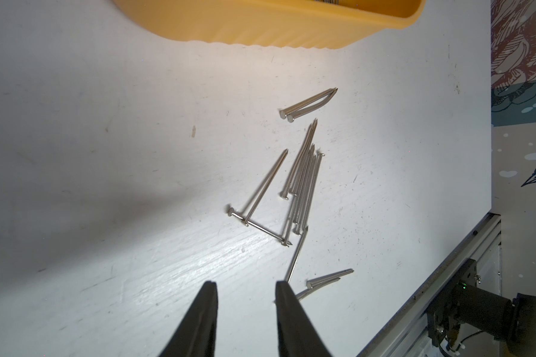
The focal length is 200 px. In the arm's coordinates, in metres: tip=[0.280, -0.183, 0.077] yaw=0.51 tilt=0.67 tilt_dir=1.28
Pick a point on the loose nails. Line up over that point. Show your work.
Loose nails: pixel (303, 186)
Where the gripper would land: (206, 245)
Gap right in the picture ≈ 0.094 m
Gap up in the picture ≈ 0.038 m
Picture right, in the arm's axes = (cos(yaw), sin(yaw)) = (cos(0.51), sin(0.51)) = (0.873, 0.488)
Picture up, in the arm's axes = (-sin(yaw), cos(yaw)) = (-0.488, 0.873)
Move = gap right × picture right + gap up × picture up = 0.094 × (0.873, 0.488) + 0.038 × (-0.488, 0.873) = (0.064, 0.079) m
Target = tip + move = (0.280, -0.183) + (0.064, 0.079) = (0.344, -0.104) m
Length of the move = √(0.064² + 0.079²) = 0.102 m
Already lined up (within 0.02 m)? 0.102 ≥ 0.02, so no
